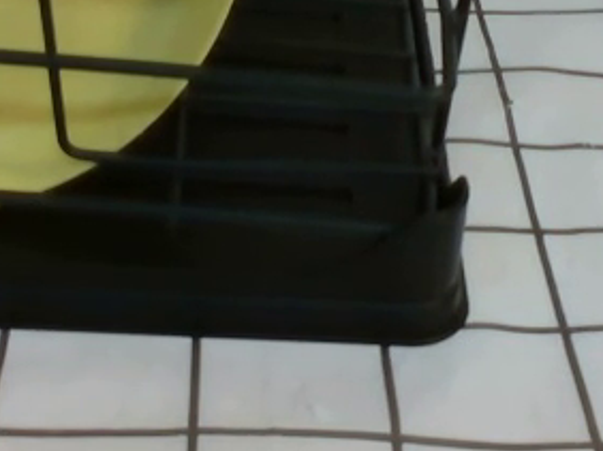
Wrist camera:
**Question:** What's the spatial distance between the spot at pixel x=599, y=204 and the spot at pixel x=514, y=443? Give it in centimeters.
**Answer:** roughly 10.4 centimeters

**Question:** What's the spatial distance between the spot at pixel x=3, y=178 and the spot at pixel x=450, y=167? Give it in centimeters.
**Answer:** roughly 12.8 centimeters

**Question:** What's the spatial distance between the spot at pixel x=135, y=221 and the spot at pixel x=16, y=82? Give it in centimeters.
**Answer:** roughly 5.0 centimeters

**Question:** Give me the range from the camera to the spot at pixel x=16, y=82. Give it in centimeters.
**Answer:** roughly 35.2 centimeters

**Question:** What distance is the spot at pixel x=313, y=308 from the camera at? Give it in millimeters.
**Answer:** roughly 348 millimeters

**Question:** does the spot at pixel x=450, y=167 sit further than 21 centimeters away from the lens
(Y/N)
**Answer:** Y

